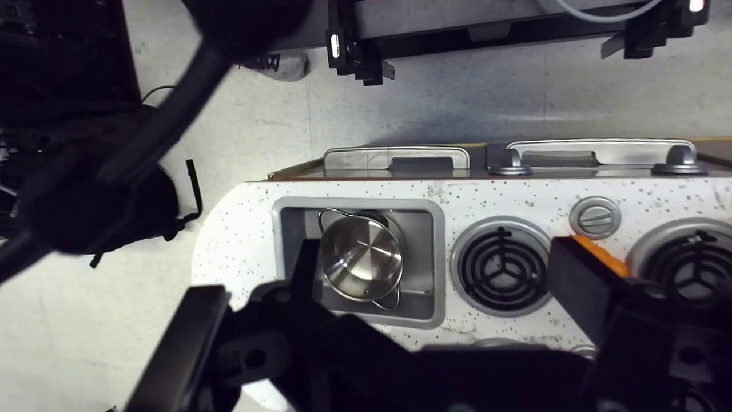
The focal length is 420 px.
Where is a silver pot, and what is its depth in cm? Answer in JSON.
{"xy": [359, 252], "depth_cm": 64.9}
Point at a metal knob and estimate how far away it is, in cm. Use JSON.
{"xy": [679, 165], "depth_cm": 49.8}
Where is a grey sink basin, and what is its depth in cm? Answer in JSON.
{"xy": [418, 216], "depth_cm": 61.2}
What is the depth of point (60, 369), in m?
1.723
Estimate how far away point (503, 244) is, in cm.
54.0
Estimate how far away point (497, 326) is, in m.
0.574
